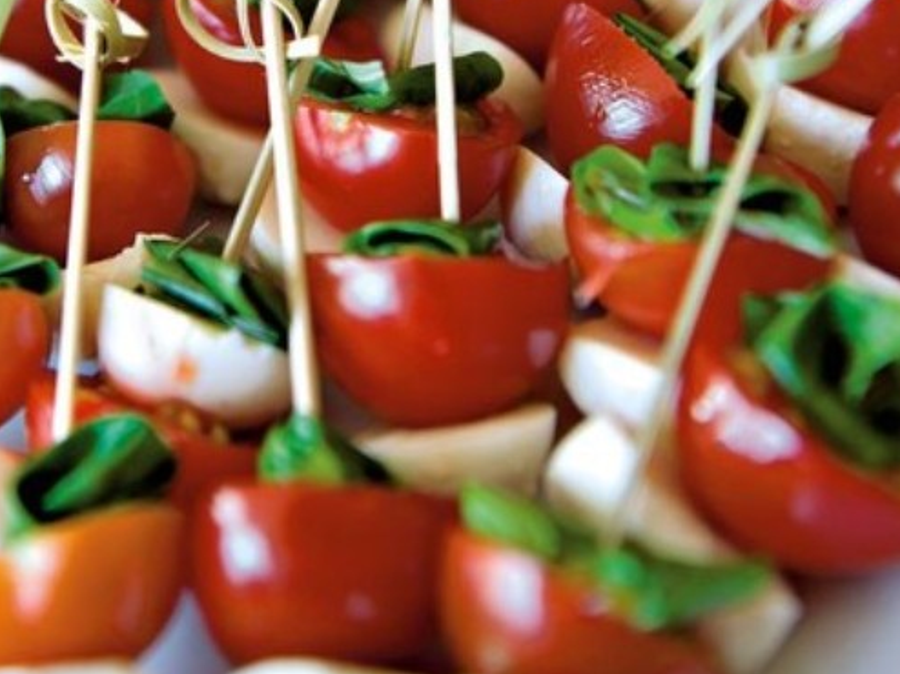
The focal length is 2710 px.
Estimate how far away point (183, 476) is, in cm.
25.9
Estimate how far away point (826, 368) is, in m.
0.26
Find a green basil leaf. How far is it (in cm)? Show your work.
Position in the image: (613, 567)
Endpoints: (460, 509), (735, 605)
Size in pixels = sqrt((735 - 460)^2 + (605 - 509)^2) = 291 px
Real size: about 2.6 cm
Depth = focal length * real size / size in pixels = 2710 * 2.6 / 291 = 24.2 cm
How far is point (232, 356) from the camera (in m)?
0.26
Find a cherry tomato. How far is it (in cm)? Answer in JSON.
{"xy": [569, 640], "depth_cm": 23.7}
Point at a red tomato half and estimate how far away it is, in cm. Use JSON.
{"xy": [59, 592], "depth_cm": 24.5}
